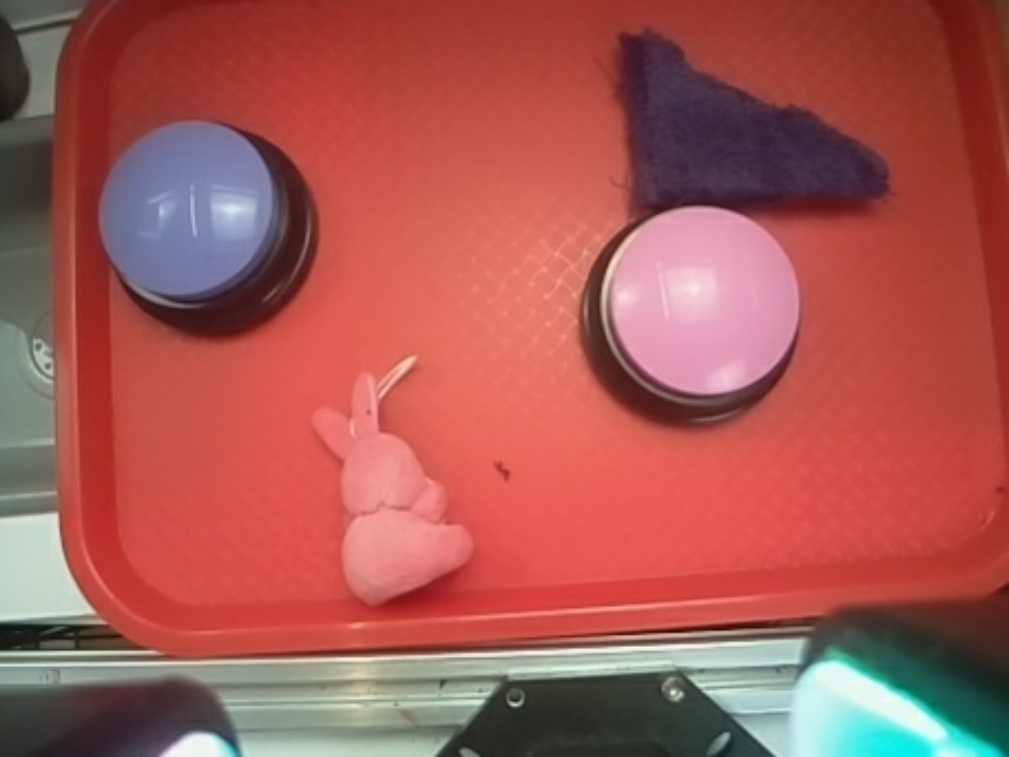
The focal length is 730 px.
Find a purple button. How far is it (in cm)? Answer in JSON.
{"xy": [200, 215], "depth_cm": 30.2}
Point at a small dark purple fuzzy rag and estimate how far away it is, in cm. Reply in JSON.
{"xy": [731, 133], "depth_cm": 32.4}
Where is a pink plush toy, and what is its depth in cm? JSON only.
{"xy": [388, 519], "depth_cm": 29.4}
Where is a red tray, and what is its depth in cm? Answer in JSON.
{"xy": [498, 189], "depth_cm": 33.2}
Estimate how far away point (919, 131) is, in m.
0.333
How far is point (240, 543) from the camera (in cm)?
32.2
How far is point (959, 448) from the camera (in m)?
0.324
